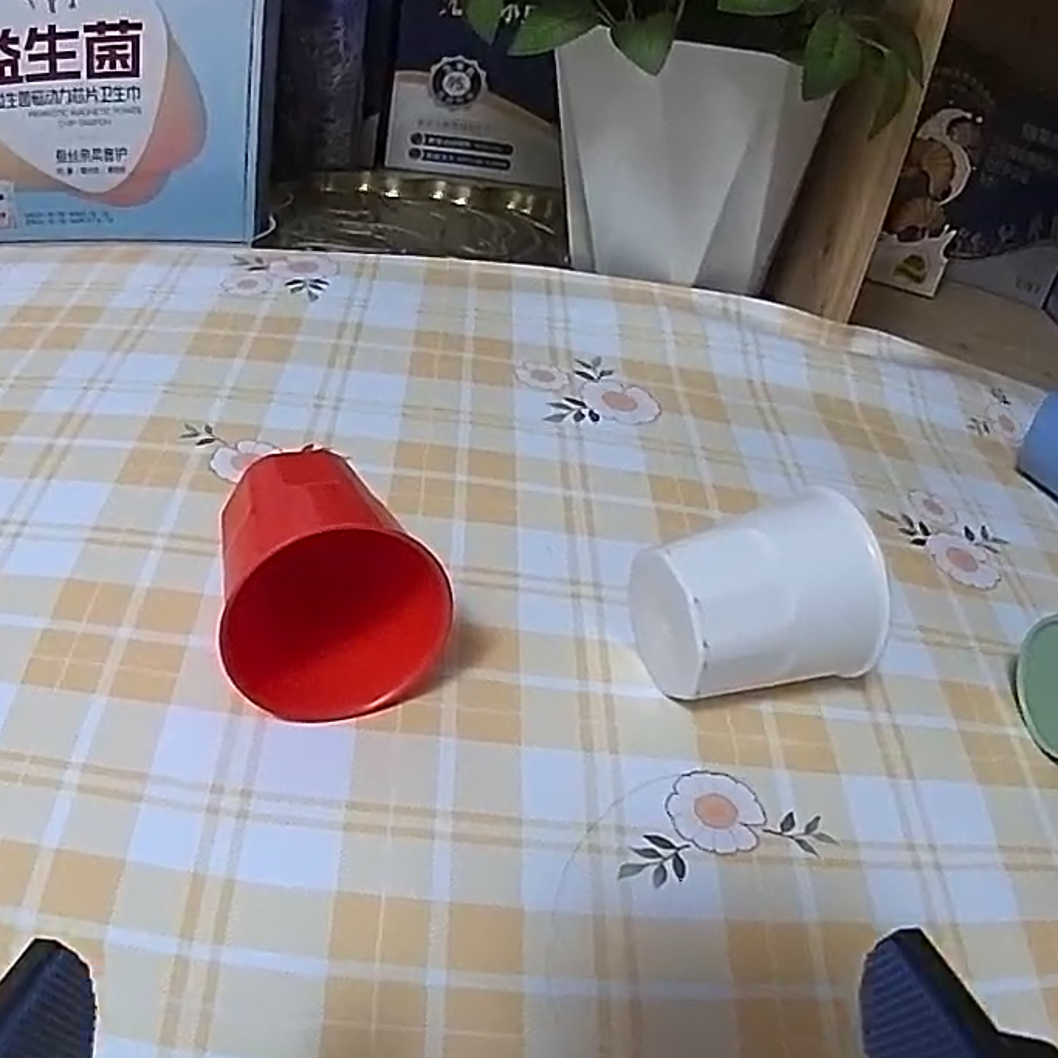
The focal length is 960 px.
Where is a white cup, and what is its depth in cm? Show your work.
Pixel: (783, 594)
Edge pixels: (747, 515), (771, 685)
Apparent span = √((771 − 747)² + (685 − 515)²) = 172 px
Actual span ≈ 5.3 cm
Depth = focal length × actual span / apparent span = 960 × 5.3 / 172 = 29.6 cm
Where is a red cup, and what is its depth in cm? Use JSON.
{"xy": [335, 621], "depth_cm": 29.3}
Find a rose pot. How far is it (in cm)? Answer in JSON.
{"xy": [688, 160], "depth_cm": 45.4}
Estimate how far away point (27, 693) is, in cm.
26.9
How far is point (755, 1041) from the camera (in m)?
0.226
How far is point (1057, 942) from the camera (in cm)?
25.5
